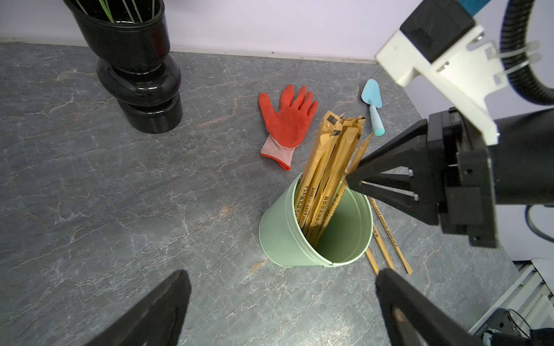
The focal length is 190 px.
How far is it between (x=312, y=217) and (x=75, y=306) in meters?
0.30

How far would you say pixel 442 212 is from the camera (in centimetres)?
13.9

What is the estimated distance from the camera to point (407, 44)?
0.12 meters

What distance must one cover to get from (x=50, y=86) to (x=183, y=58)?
0.742ft

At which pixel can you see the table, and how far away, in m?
(120, 180), 0.301 m

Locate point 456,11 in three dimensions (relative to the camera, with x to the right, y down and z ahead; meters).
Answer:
(0.093, -0.078, 0.101)

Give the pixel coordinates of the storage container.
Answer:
(278,233)

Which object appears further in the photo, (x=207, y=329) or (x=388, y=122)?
(x=388, y=122)

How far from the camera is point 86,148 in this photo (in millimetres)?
304

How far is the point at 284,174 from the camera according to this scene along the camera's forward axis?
1.305 feet

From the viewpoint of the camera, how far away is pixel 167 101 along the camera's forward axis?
0.31m

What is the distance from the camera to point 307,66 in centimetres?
56.5

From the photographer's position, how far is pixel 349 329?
0.32 metres

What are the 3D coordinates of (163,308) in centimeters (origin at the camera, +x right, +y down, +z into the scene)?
(-4.5, 5.1, 7.6)

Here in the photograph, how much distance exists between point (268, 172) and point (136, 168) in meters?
0.22

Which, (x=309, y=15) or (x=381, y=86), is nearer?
(x=309, y=15)

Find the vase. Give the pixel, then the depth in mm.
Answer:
(140, 86), 269 mm

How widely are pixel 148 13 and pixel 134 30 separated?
0.05 metres

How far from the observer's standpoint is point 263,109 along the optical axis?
43.7 centimetres

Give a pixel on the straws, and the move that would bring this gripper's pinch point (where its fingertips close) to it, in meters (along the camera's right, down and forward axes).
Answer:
(326, 167), offset (0.048, -0.053, 0.103)
